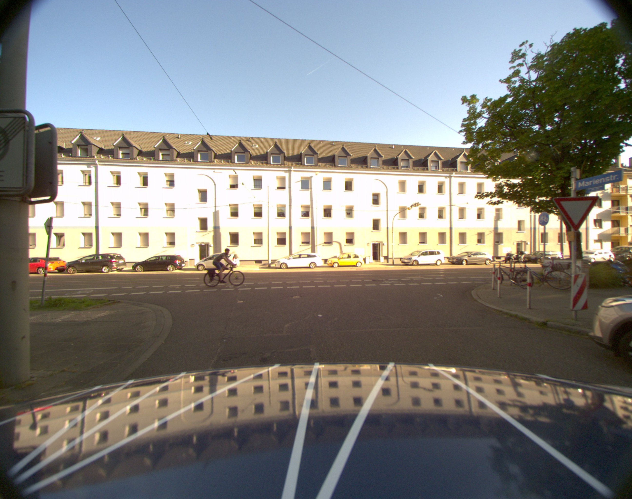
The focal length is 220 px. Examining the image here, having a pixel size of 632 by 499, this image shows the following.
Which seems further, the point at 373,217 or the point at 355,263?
the point at 373,217

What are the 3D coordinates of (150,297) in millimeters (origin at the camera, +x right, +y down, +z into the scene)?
(-6515, 1761, 8674)

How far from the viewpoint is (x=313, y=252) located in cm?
2483

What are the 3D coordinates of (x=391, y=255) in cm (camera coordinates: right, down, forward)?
(867, 46, 2597)

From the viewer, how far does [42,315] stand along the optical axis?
20.6ft

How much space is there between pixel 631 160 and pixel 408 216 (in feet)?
139

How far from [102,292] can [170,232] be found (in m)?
14.9

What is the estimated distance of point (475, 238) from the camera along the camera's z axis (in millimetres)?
27351

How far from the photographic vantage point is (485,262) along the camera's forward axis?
76.8ft

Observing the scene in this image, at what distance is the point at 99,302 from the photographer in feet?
26.0

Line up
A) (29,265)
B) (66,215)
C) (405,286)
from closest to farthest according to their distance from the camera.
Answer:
(405,286)
(29,265)
(66,215)

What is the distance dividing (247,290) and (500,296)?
9770 millimetres

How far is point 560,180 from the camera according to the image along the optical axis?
8.63m

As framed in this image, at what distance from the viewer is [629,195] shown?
3039 cm

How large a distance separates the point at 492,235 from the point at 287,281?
92.7 feet

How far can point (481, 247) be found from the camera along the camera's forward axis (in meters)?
27.4

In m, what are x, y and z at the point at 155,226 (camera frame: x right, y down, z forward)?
(-16.59, -2.62, 22.82)

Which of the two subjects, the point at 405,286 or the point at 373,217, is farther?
the point at 373,217

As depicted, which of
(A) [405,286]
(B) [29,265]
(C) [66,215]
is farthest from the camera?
(C) [66,215]

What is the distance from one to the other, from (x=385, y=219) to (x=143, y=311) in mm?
23981

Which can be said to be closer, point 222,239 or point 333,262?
point 333,262

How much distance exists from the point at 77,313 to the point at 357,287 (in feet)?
31.1

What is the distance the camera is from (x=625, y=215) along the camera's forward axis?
97.2ft
